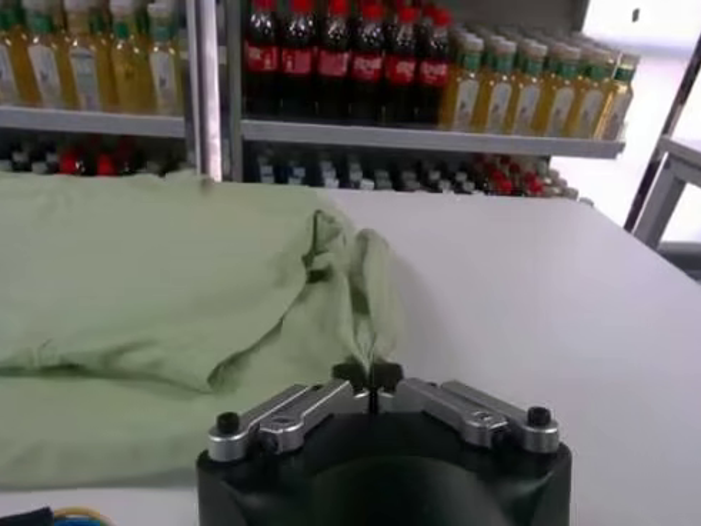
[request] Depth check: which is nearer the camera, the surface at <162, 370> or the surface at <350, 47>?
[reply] surface at <162, 370>
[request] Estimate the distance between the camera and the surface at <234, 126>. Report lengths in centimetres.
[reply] 94.7
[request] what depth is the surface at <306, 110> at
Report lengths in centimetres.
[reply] 100.3
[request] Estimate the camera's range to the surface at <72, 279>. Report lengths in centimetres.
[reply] 32.3
